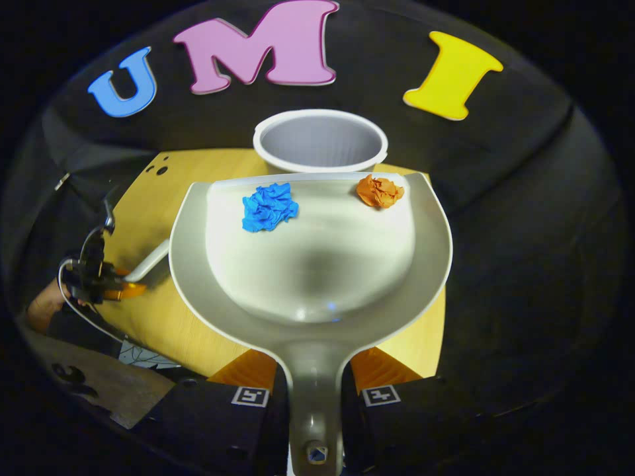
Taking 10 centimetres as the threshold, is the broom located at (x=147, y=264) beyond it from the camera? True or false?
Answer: true
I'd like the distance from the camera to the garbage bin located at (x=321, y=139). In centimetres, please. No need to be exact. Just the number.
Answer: 43
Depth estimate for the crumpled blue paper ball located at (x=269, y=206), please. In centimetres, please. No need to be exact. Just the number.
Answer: 17
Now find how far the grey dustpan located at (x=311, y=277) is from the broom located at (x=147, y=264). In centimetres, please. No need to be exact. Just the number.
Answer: 39
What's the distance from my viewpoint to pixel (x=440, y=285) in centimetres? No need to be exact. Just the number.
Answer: 12
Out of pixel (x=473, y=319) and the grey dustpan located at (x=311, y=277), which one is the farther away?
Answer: pixel (x=473, y=319)
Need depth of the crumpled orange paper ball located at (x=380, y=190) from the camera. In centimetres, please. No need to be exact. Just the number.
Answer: 17
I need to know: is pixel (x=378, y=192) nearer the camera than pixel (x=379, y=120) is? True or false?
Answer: true
